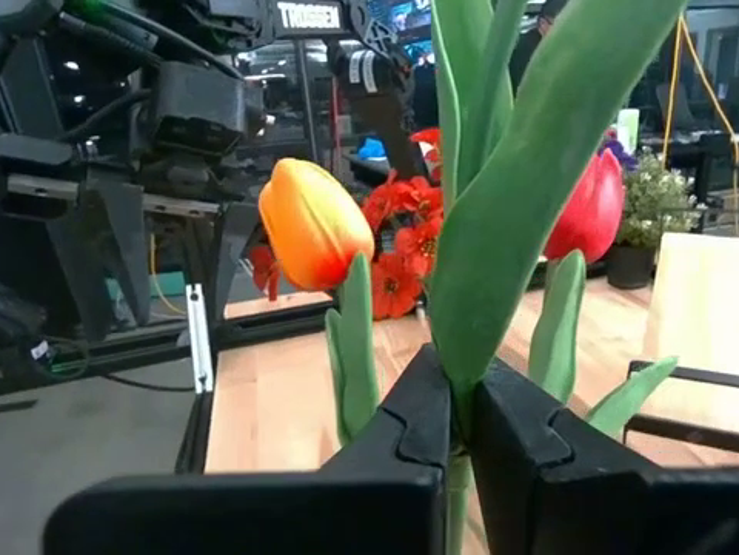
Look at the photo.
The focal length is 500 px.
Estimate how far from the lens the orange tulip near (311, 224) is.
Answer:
16.4 centimetres.
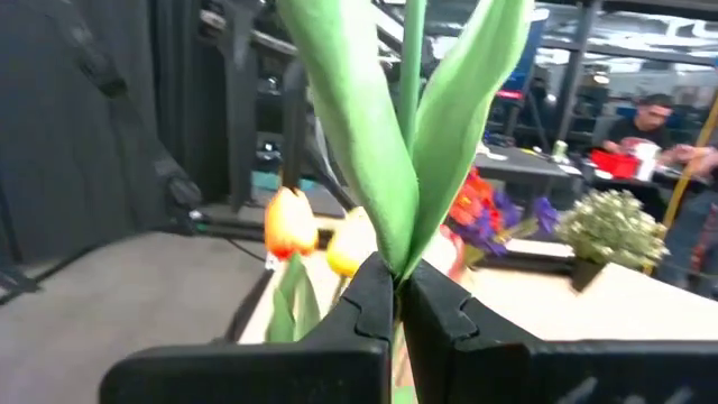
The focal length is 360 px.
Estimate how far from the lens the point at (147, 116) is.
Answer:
231.2 centimetres.
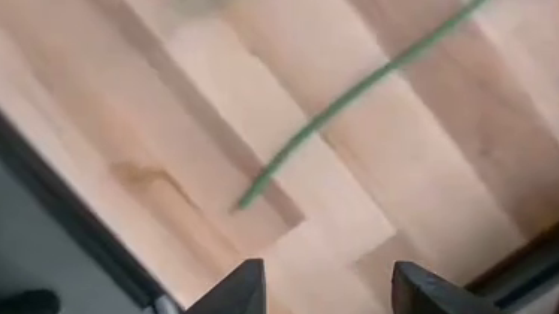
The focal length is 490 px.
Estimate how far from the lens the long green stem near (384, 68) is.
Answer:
25.4 centimetres.
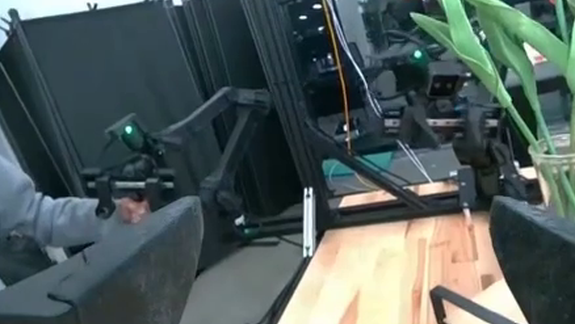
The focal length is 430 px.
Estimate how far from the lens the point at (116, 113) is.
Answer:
245.3 centimetres.
